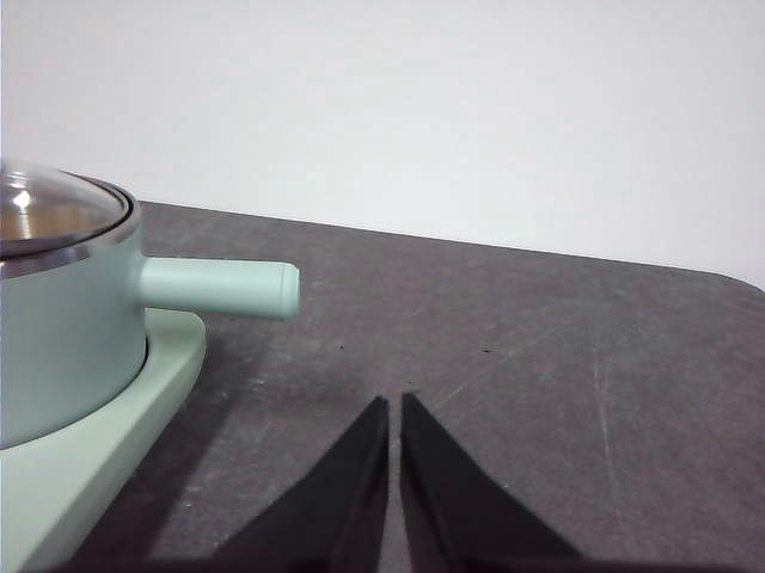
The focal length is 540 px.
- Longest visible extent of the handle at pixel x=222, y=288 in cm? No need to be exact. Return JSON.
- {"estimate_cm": 8}
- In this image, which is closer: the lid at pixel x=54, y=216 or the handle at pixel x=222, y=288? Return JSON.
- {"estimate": "handle"}
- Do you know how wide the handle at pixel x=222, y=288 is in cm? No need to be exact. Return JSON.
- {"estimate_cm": 3}
